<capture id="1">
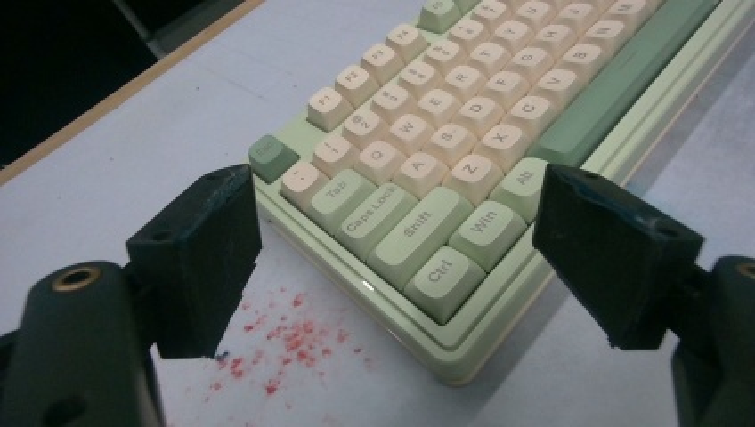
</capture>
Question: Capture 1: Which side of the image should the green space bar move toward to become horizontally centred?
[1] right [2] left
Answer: [2] left

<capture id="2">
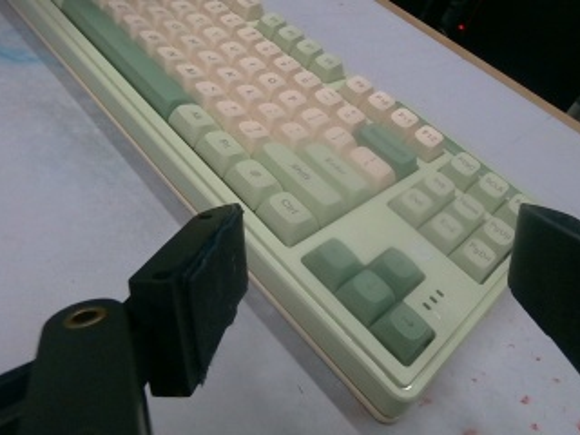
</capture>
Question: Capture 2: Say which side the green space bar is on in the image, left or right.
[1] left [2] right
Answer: [1] left

